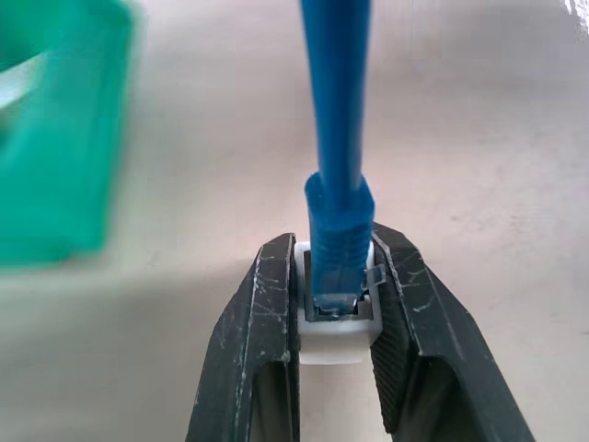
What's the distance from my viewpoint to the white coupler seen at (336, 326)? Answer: Roughly 0.073 m.
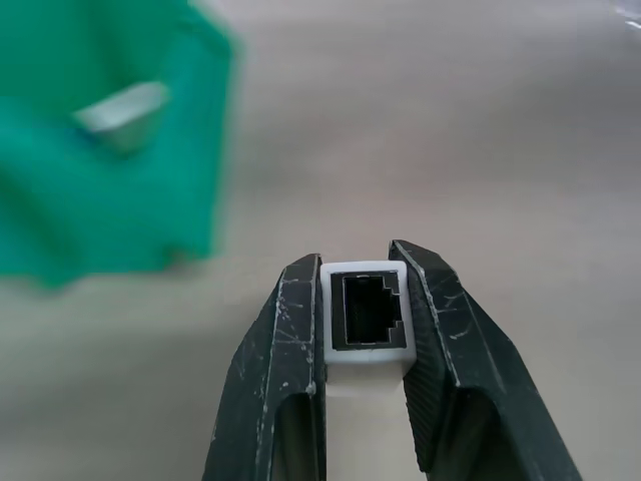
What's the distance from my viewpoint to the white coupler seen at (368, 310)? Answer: Roughly 0.083 m.
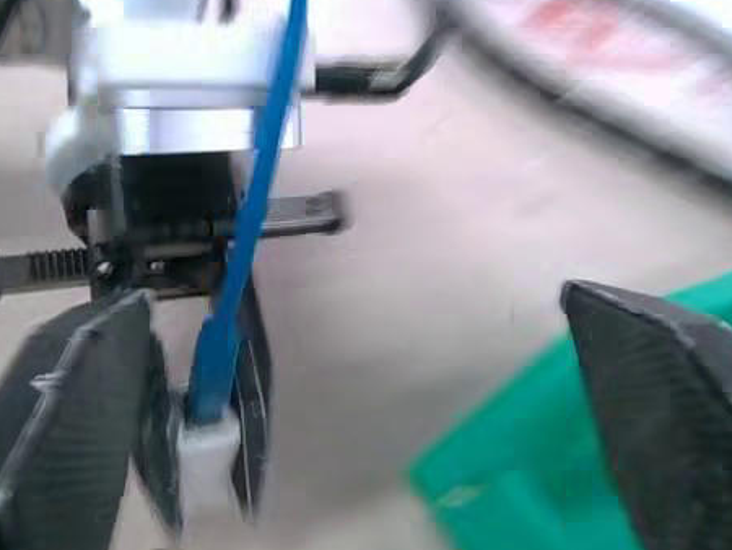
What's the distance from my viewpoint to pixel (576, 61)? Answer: Roughly 0.514 m.
